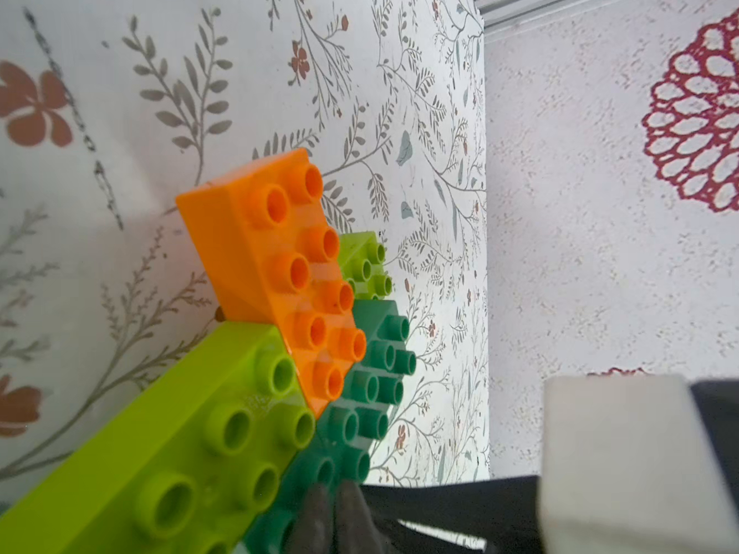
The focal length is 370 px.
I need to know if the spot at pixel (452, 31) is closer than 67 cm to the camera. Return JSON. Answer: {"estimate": true}
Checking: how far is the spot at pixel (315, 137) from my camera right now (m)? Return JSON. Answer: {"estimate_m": 0.159}
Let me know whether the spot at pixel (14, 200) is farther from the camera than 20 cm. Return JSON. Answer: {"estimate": false}
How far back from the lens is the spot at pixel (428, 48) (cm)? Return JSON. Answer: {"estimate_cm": 30.7}
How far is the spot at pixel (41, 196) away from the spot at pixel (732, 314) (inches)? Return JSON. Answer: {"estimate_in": 24.4}
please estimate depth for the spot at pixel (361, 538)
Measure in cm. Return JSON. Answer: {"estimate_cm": 7.1}
